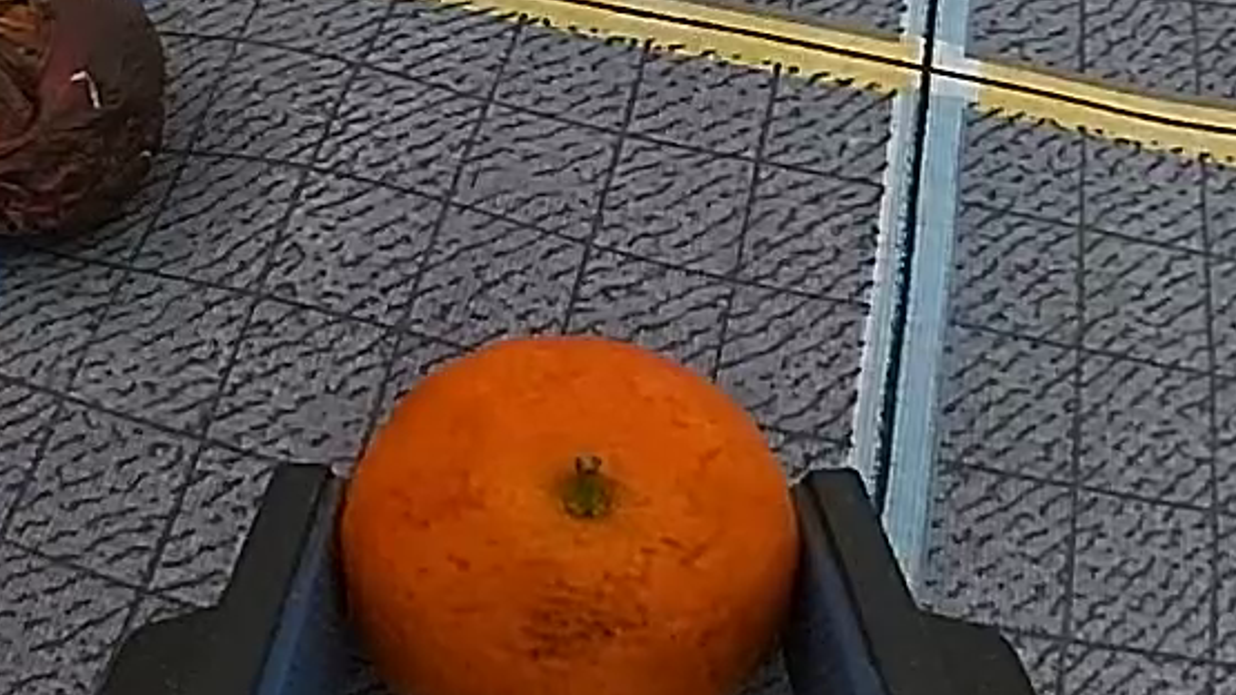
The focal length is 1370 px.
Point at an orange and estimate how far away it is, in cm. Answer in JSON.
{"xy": [569, 582], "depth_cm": 9.8}
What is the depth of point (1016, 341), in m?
0.141
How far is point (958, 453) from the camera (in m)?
0.133
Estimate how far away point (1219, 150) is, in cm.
15.7
